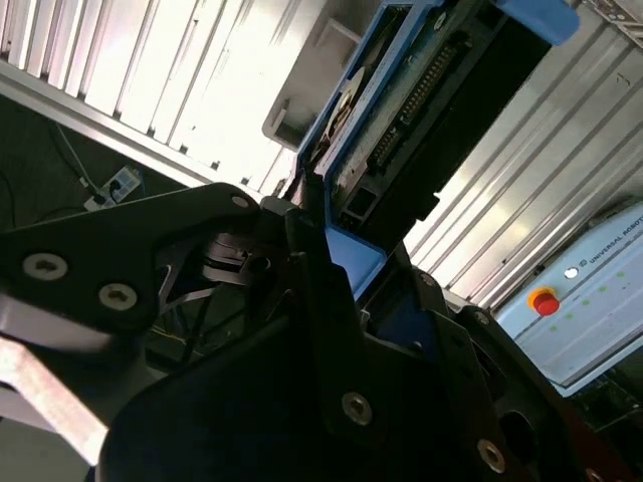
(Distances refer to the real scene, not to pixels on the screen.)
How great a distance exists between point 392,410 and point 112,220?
0.067 metres

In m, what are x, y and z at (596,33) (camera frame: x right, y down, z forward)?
(0.284, -0.211, 0.405)

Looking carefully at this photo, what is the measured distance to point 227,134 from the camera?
0.459m

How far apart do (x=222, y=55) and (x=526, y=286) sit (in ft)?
1.549

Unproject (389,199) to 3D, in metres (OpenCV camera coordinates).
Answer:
(0.021, -0.012, 0.121)

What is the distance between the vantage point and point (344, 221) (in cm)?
12.6

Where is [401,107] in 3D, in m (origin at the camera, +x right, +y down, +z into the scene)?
(0.024, -0.038, 0.116)

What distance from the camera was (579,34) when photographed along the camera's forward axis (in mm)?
405

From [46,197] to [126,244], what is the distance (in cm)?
160.8

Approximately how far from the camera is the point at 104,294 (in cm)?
6.6

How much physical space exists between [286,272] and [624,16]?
44.5cm

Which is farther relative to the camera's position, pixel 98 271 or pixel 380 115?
pixel 380 115

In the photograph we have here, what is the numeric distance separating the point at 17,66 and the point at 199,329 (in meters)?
1.052

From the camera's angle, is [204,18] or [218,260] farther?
[204,18]

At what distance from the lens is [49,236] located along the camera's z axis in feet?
0.232

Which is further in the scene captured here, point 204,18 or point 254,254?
point 204,18

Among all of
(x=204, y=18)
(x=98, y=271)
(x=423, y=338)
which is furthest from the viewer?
(x=204, y=18)

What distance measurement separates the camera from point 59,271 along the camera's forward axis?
66 mm

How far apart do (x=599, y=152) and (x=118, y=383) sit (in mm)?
560

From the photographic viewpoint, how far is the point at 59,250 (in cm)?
6.9

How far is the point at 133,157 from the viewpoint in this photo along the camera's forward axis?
46.9 cm

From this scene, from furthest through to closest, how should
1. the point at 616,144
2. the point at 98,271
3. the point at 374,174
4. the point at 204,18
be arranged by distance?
the point at 616,144
the point at 204,18
the point at 374,174
the point at 98,271

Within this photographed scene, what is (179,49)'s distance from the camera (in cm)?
41.4
